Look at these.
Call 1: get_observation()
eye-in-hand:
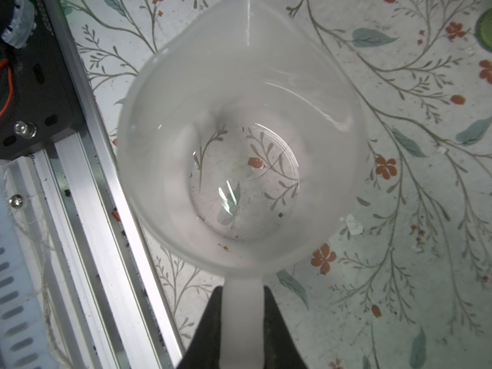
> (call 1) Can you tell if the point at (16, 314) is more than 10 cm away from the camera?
Yes.
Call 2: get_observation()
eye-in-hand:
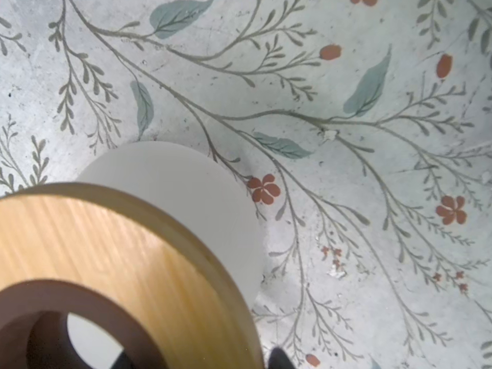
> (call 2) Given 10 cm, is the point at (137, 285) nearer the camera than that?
Yes.
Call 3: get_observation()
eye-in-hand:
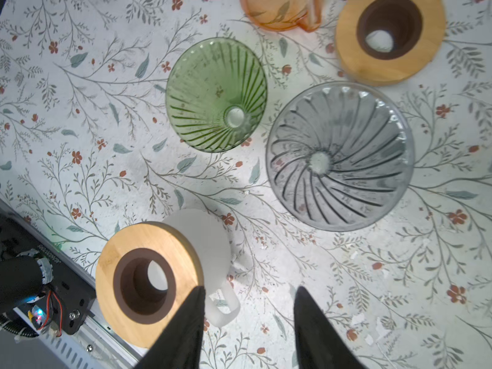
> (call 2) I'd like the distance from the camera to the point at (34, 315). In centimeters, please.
8.7 cm.
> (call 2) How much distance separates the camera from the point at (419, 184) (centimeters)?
17.4 cm.
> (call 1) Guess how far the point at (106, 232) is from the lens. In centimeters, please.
15.5 cm.
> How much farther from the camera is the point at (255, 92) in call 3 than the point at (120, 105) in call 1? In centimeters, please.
4.1 cm.
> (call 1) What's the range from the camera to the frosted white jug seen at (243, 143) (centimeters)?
15.2 cm.
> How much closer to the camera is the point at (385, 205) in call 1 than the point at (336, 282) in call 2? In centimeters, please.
3.9 cm.
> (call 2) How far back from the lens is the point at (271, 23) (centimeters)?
15.8 cm.
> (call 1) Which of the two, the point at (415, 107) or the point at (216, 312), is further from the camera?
The point at (415, 107).
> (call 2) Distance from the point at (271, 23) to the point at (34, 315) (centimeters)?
14.2 cm.
